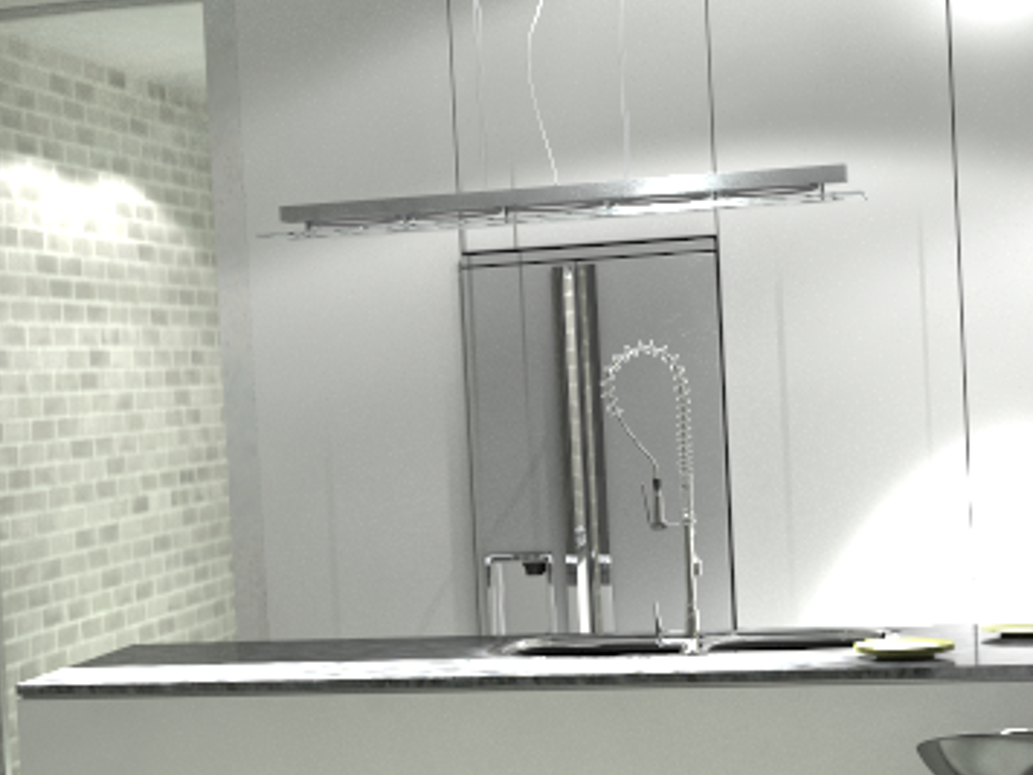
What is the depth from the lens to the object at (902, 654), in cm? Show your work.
Edge pixels: (857, 654), (947, 655)
Physical size parallel to the image plane ≈ 20.1 cm
Apparent size = √((947 − 857)² + (655 − 654)²) = 90 px
Focal length ≈ 2570 px
Distance from the camera = focal length × physical size / apparent size = 2570 × 20.1 / 90 = 574.0 cm
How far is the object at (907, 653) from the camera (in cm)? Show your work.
Edge pixels: (855, 652), (946, 654)
Physical size parallel to the image plane ≈ 20.3 cm
Apparent size = √((946 − 855)² + (654 − 652)²) = 91 px
Distance from the camera = focal length × physical size / apparent size = 2570 × 20.3 / 91 = 573.3 cm
